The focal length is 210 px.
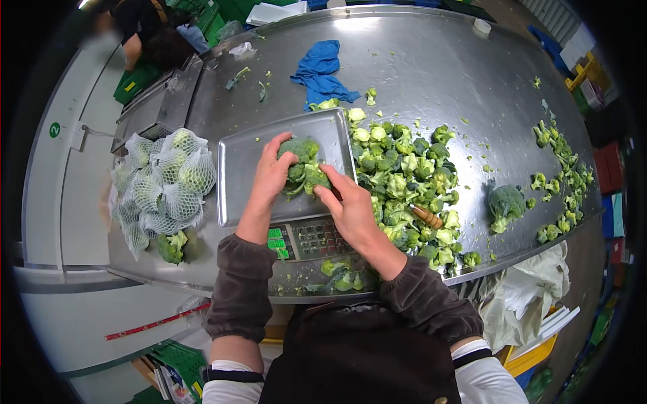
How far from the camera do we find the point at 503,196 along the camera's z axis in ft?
1.24

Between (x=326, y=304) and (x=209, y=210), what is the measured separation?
0.46 metres

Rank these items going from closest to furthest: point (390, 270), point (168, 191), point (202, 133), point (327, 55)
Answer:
1. point (390, 270)
2. point (168, 191)
3. point (327, 55)
4. point (202, 133)

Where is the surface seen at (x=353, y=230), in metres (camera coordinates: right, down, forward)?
(0.043, 0.041, 0.300)

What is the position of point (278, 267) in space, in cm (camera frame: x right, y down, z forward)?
(-12.4, 18.1, 54.2)

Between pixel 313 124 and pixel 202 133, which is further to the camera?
pixel 202 133

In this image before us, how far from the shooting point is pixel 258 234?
0.31 metres

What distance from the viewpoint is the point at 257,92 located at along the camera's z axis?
0.63 m

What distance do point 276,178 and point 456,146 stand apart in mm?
506

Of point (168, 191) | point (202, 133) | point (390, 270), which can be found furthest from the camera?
point (202, 133)

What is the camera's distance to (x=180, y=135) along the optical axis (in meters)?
0.54

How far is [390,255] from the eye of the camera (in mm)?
302

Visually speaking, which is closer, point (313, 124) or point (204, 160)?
point (313, 124)

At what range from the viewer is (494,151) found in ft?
1.52

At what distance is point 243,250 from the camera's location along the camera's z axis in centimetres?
28.6

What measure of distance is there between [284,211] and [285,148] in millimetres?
149

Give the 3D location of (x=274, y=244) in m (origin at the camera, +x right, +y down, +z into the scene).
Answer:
(-0.122, 0.103, 0.493)

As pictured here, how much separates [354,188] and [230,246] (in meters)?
0.20

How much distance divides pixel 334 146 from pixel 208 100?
0.63 m

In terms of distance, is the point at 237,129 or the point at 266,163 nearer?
the point at 266,163

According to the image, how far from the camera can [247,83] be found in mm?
652

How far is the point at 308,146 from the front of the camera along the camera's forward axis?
14.10 inches

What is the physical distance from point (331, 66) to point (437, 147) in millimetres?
424
